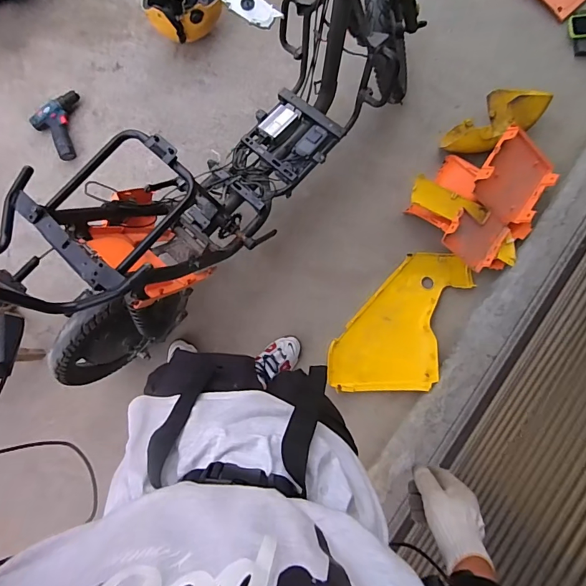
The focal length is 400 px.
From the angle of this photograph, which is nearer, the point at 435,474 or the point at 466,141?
the point at 435,474

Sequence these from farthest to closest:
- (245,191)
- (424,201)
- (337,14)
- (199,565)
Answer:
(424,201) → (245,191) → (337,14) → (199,565)

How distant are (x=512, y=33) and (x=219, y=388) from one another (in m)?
1.485

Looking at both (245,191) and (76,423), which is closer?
(245,191)

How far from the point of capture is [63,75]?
1.271 metres

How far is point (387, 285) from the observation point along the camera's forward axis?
1321mm

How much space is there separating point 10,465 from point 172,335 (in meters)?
0.636

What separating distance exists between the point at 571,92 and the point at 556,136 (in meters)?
0.140

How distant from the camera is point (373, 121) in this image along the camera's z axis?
1291mm

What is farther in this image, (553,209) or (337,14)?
(553,209)

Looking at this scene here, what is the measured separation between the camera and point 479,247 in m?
1.280

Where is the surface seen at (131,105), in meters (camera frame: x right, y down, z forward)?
(-0.550, -0.641, 1.272)

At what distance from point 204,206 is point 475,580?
34.91 inches

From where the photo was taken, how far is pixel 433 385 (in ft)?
4.190

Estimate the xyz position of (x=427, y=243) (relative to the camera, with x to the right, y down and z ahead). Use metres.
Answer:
(0.437, -0.170, 1.319)

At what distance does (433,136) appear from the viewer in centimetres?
130.0

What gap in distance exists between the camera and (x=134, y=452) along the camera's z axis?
47.2cm

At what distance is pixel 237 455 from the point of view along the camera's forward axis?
43.3 centimetres

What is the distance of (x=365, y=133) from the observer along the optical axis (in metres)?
1.287

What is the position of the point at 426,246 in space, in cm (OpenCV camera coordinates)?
(43.6, -16.0, 132.1)

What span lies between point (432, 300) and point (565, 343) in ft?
1.235

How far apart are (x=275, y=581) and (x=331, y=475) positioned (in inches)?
7.78

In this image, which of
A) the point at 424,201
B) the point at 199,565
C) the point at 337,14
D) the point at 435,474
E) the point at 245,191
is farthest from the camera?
the point at 424,201
